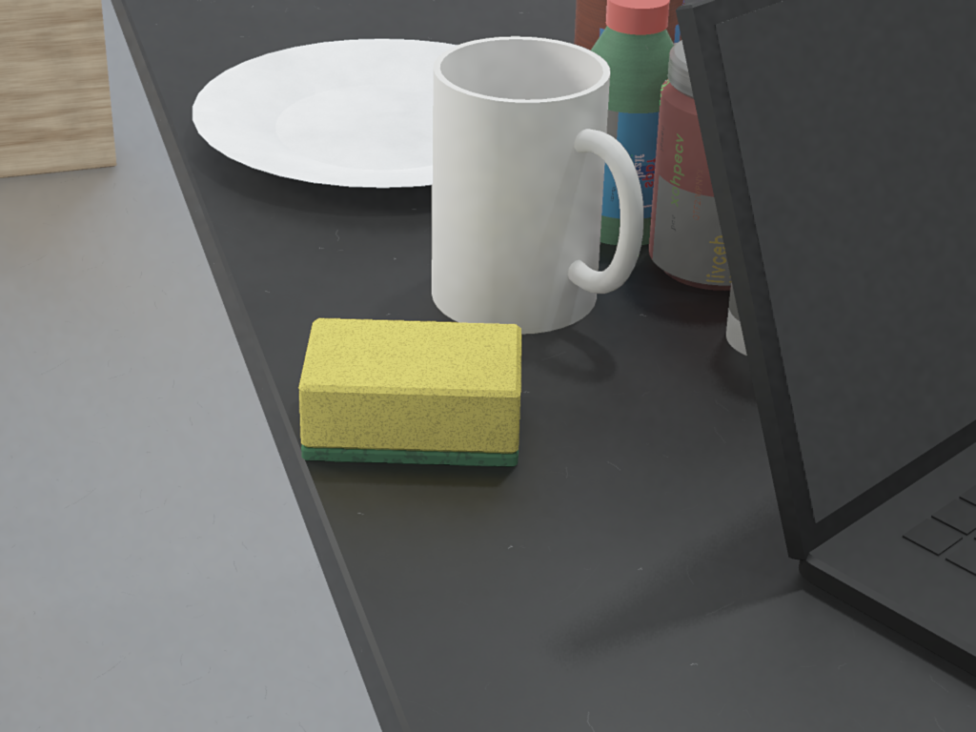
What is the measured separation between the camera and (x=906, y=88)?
689 mm

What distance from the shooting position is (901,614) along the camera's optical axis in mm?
637

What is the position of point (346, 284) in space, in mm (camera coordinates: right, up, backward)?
(-68, 39, -860)

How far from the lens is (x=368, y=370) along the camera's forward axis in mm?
723

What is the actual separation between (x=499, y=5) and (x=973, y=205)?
0.547 m

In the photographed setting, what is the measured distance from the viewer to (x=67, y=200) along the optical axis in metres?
3.079

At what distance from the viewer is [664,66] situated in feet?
2.829

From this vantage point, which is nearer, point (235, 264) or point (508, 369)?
point (508, 369)

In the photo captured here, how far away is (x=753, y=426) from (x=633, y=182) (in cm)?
11.6

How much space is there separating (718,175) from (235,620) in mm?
1583

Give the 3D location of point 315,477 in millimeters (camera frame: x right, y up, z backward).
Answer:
(-70, -45, -720)

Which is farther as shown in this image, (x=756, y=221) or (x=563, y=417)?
(x=563, y=417)

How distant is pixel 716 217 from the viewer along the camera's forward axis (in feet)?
2.746

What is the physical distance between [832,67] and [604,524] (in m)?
0.194

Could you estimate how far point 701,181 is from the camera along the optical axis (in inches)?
32.69

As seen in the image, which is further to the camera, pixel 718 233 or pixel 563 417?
pixel 718 233

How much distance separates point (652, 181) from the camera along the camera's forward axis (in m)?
0.886
